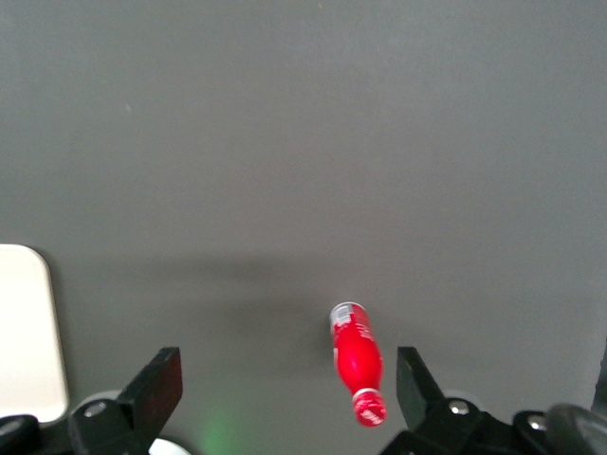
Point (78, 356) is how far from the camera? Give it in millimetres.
521
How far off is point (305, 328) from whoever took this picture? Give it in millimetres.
524
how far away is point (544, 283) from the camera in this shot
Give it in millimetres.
521
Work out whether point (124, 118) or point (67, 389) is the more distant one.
point (67, 389)
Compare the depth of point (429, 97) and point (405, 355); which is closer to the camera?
point (405, 355)
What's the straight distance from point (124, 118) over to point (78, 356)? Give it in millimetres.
346
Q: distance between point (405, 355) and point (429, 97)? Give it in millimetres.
409
